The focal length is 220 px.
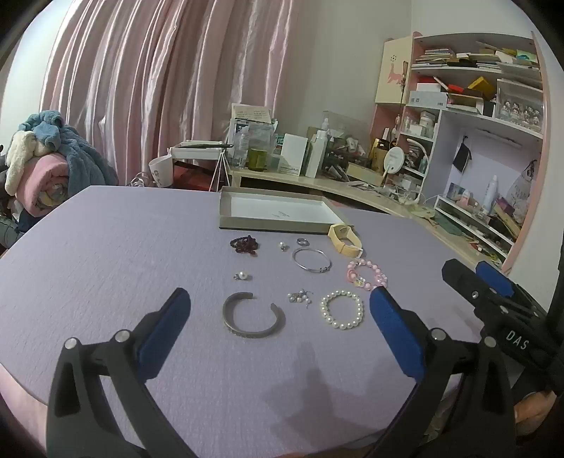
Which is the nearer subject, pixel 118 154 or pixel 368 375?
pixel 368 375

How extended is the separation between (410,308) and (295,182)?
2.369 ft

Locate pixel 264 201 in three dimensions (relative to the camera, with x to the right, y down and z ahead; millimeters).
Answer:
(-45, -78, 575)

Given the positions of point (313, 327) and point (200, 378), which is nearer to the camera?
point (200, 378)

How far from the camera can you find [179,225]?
386 millimetres

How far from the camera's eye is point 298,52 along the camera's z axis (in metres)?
0.959

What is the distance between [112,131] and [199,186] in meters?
0.721

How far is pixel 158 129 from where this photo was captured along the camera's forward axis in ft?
3.080

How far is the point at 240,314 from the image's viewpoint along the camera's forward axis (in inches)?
9.34

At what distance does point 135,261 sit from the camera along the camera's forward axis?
0.269 metres

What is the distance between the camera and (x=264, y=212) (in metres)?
0.512

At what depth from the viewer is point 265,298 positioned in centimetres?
26.9

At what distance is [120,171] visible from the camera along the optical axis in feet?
3.179

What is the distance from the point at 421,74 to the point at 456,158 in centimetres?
55.8

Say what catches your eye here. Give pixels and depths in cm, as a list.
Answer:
- tray (271, 225): 42.6 cm

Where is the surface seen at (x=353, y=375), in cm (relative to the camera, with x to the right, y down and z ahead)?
(7.7, 15.3, 18.3)

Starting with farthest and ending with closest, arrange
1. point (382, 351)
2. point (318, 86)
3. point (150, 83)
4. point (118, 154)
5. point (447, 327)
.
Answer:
point (318, 86) → point (118, 154) → point (150, 83) → point (447, 327) → point (382, 351)

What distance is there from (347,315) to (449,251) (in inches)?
20.78
